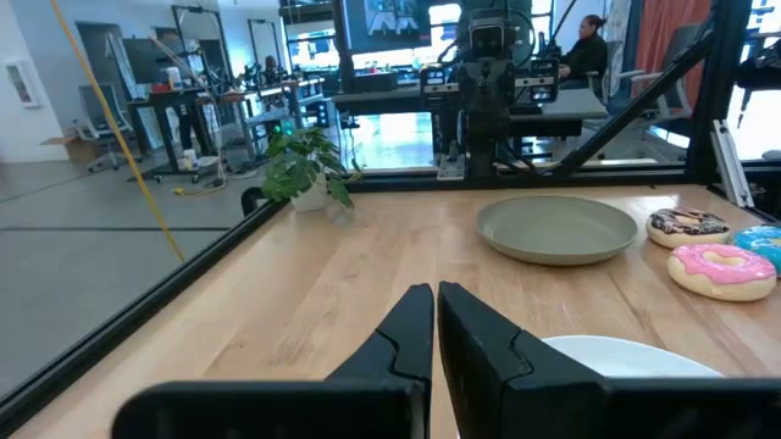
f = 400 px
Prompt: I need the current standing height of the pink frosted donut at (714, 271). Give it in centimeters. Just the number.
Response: 3.2

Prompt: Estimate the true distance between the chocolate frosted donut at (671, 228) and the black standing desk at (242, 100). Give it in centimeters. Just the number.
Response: 403.4

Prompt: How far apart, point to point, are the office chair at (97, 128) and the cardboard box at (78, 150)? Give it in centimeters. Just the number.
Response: 32.4

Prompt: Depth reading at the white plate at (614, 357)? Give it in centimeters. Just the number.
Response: 30.4

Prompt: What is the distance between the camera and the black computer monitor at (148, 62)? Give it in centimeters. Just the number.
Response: 395.3

